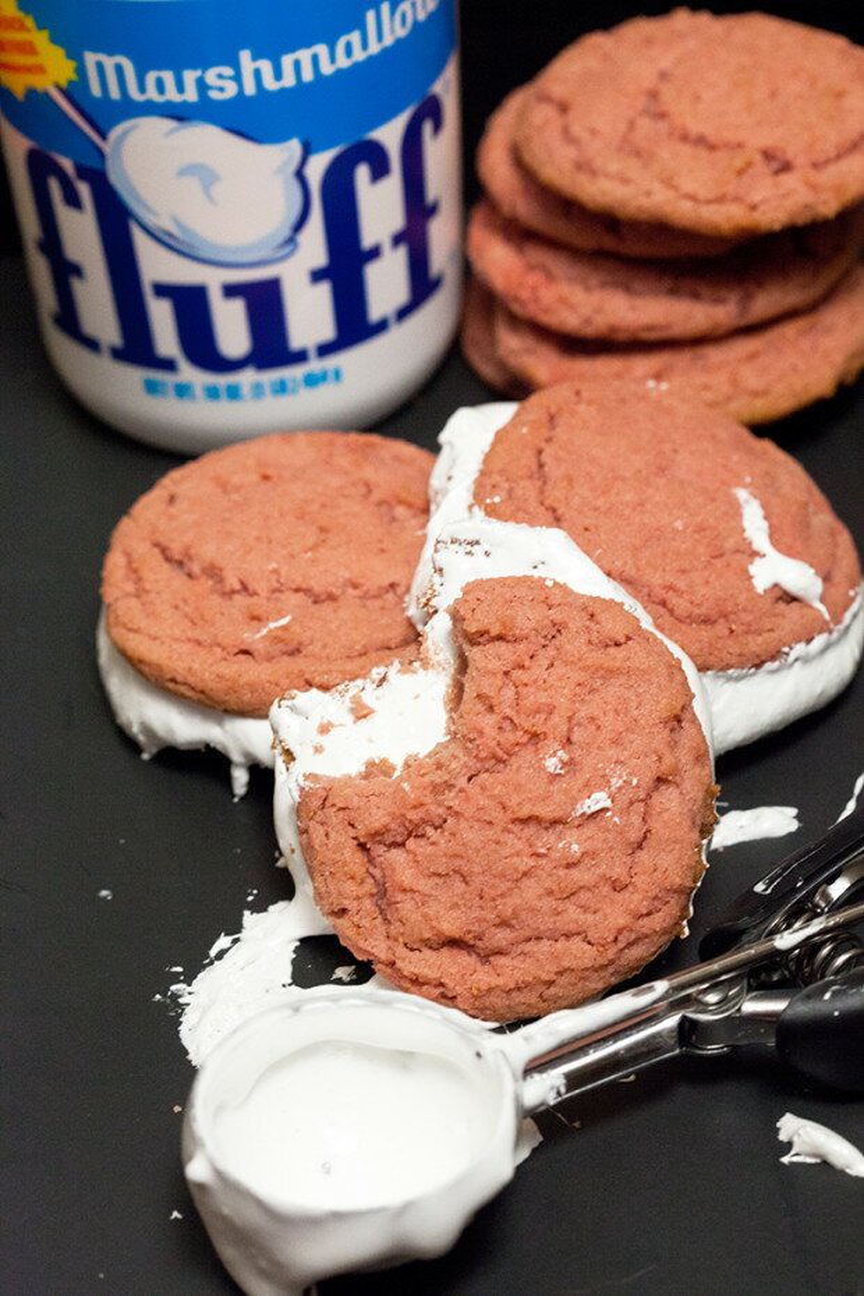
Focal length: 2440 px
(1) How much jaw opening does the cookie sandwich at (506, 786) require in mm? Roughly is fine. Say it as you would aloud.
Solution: sixty-eight millimetres
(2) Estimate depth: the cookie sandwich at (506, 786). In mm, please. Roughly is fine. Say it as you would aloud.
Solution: three hundred sixty-eight millimetres
